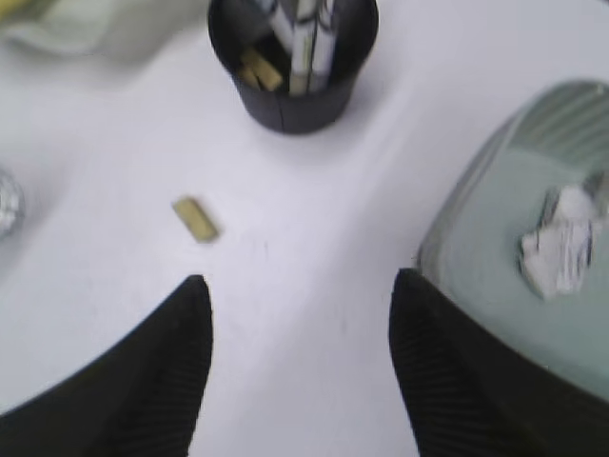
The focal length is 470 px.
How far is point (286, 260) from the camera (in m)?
0.313
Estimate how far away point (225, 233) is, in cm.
31.3
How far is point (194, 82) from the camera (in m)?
0.316
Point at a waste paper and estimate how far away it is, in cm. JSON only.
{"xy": [560, 246], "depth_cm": 29.6}
